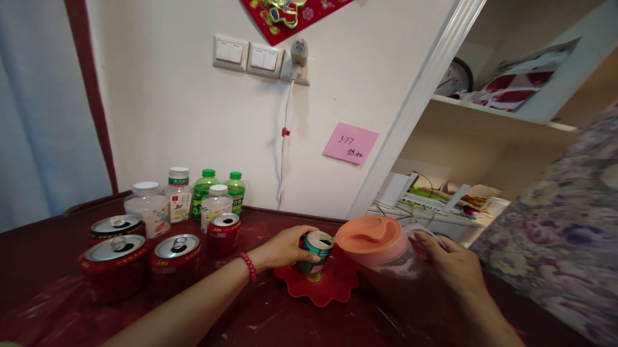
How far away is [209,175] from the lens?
0.427 meters

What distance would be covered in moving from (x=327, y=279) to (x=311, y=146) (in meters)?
0.452

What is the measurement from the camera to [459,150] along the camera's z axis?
93.8cm

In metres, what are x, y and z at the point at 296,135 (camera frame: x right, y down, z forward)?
(-0.023, -0.155, 0.472)

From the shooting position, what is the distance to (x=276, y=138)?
47.9cm

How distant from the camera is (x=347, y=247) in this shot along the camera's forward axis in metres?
0.264

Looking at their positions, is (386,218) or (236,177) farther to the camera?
(236,177)

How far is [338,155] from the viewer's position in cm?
49.6

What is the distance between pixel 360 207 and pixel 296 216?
0.247m

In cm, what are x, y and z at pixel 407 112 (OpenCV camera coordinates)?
(30.6, -23.9, 45.0)

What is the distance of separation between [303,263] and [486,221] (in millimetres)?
894

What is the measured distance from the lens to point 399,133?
470 mm

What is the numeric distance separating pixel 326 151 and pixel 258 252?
1.272ft

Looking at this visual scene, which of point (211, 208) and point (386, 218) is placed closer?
point (386, 218)

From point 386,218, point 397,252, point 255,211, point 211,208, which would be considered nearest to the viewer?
point 397,252

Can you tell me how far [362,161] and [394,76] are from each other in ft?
1.037

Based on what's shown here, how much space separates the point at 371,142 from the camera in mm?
484

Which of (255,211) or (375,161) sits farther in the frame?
(255,211)

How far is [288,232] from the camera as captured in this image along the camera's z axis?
0.990ft

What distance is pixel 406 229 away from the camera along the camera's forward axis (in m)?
0.259

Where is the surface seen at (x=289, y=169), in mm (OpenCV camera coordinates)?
(-51, -17, 521)

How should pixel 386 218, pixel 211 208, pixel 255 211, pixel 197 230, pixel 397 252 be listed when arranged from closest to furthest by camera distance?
pixel 397 252, pixel 386 218, pixel 211 208, pixel 197 230, pixel 255 211

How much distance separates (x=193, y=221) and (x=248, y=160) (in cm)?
29.1
